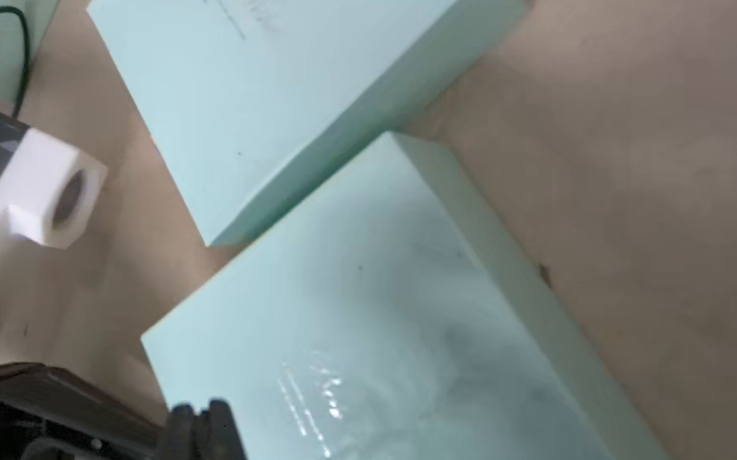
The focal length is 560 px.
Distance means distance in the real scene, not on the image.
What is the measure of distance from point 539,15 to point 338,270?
0.078 meters

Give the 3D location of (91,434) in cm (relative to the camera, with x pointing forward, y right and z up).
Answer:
(15.2, -7.7, -5.4)

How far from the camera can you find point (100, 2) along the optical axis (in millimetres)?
162

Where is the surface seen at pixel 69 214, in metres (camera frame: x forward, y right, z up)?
(0.173, -0.100, 0.003)

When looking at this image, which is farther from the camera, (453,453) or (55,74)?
(55,74)

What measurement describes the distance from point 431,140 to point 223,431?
0.313 feet

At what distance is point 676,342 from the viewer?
144 millimetres

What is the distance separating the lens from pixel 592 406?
12.3 centimetres

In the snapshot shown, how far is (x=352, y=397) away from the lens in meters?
0.131

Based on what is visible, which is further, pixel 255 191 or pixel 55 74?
pixel 55 74

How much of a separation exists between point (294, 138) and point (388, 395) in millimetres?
55

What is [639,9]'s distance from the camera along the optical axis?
14.2 centimetres

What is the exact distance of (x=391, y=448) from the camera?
129mm

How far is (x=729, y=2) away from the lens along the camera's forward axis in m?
0.136

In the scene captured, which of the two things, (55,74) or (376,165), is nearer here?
(376,165)

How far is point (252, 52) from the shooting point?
13.9 centimetres

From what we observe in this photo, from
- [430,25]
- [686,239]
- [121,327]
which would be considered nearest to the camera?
[430,25]

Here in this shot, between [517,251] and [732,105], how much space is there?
0.161 ft

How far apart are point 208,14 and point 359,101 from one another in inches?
2.01

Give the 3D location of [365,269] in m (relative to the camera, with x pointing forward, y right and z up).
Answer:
(0.129, -0.002, -0.007)

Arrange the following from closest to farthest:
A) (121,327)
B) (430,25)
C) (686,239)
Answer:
(430,25), (686,239), (121,327)

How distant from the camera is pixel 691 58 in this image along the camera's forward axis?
139mm

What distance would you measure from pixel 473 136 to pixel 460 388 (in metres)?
0.061
